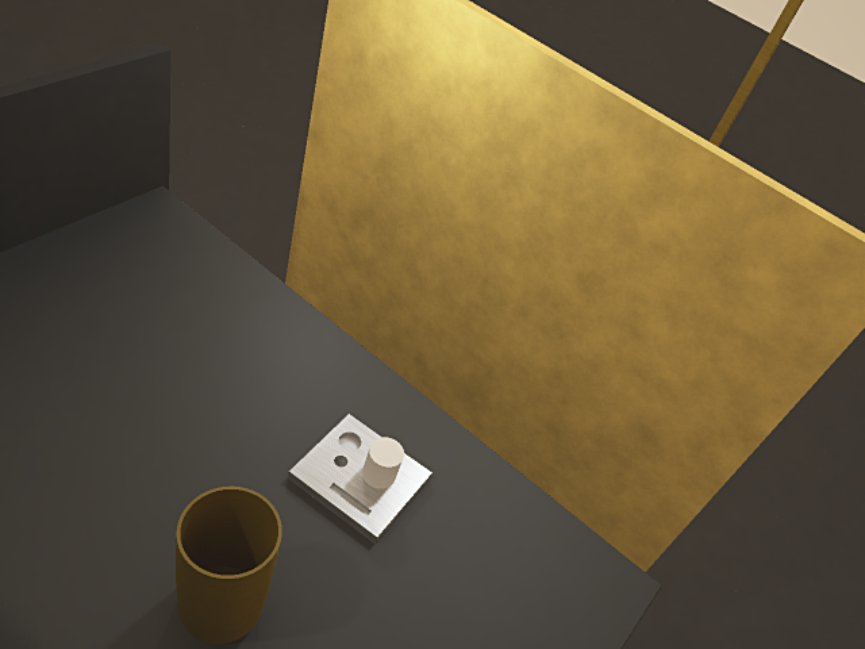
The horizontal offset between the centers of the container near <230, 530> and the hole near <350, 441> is 245 millimetres.
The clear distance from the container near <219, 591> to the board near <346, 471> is 117 millimetres.
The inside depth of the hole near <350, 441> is 8 millimetres.
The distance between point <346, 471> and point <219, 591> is 269 millimetres.
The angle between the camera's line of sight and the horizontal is 44°.
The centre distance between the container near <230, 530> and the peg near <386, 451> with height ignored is 233 millimetres.
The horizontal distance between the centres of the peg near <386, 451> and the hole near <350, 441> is 57 millimetres.
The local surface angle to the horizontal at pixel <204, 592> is 90°.
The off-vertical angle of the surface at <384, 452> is 90°.
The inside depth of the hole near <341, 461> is 12 millimetres.
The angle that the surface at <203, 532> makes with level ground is 89°.
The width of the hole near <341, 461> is 17 millimetres.
